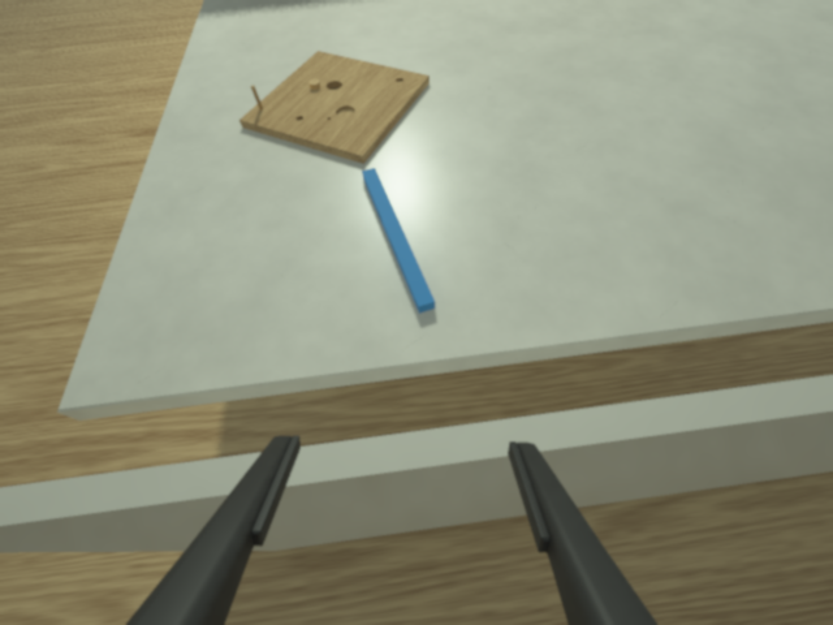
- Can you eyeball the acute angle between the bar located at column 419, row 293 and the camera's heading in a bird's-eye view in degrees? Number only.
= 15
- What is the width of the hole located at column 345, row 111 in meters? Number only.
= 0.03
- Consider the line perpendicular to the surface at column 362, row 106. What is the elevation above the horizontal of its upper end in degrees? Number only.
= 89
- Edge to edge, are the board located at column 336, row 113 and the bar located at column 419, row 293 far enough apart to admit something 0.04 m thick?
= No.
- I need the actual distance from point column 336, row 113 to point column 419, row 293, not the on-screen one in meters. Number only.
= 0.33
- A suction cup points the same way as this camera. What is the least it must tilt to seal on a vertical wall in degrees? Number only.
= 59
